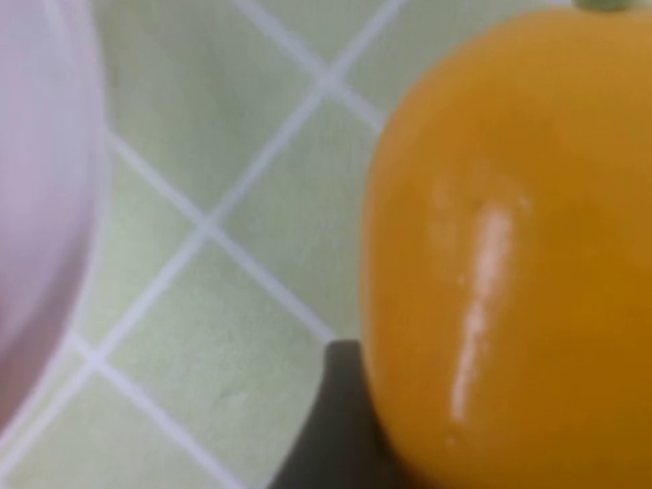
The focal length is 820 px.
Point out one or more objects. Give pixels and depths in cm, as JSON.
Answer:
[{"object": "mango", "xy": [547, 265], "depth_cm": 8.1}]

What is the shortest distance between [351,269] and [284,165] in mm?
30

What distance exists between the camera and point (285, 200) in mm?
195

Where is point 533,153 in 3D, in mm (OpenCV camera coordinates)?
(21, -9, 83)

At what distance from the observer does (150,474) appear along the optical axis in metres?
0.199

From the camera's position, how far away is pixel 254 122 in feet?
0.639

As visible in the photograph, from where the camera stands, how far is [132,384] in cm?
19.9

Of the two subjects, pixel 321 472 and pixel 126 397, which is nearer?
pixel 321 472

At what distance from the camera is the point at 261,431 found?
195 mm

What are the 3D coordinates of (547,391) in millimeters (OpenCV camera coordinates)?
(22, 14, 81)

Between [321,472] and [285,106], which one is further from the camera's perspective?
[285,106]

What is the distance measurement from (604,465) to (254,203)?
0.420ft

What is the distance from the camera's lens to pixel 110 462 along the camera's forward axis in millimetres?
200

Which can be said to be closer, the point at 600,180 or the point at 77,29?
the point at 600,180

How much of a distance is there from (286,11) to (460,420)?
130 mm

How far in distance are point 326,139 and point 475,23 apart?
0.137 ft

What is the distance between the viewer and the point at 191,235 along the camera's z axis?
192mm

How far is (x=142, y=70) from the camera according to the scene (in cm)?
19.2
